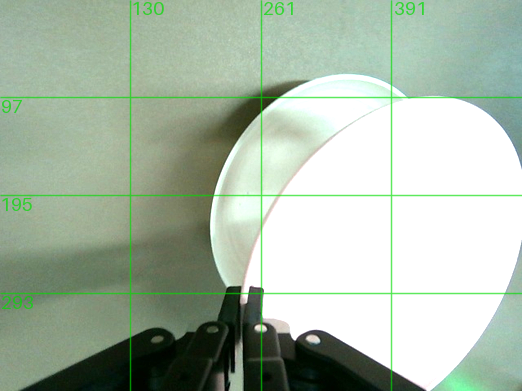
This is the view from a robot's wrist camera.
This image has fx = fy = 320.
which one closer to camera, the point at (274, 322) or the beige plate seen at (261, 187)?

point at (274, 322)

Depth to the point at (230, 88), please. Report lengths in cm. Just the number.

20.5

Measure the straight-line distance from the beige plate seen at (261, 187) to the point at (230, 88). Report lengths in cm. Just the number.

6.8

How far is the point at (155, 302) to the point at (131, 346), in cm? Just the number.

13.3

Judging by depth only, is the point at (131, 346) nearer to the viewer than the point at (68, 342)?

Yep

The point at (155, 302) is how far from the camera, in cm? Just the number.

23.1

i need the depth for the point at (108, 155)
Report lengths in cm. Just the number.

18.9

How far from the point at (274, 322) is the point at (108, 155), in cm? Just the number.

13.7

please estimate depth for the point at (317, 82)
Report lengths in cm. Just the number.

20.1

